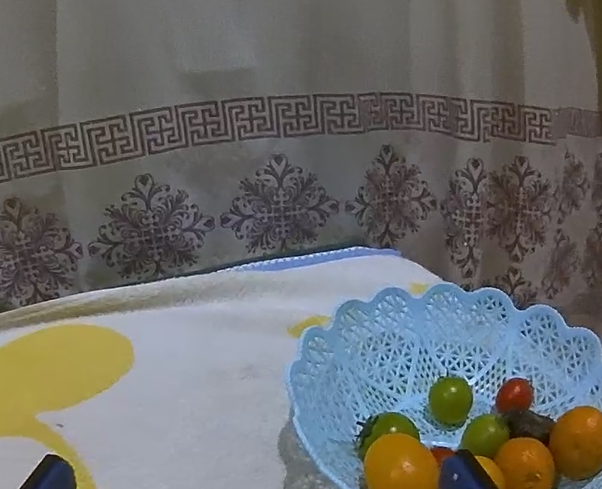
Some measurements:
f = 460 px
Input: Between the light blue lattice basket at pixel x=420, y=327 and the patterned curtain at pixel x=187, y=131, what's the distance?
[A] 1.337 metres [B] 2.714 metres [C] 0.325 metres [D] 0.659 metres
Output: C
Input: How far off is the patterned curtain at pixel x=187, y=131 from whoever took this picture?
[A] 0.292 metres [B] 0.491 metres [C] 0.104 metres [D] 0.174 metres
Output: B
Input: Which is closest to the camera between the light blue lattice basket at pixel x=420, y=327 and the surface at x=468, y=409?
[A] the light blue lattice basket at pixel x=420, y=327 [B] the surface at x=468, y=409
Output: B
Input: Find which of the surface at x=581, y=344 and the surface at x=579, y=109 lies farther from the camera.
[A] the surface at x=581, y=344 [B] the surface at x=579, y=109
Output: B
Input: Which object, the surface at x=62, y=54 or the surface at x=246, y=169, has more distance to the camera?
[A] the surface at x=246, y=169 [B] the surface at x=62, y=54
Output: A
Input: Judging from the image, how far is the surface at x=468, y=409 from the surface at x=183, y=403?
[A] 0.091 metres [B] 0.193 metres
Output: B
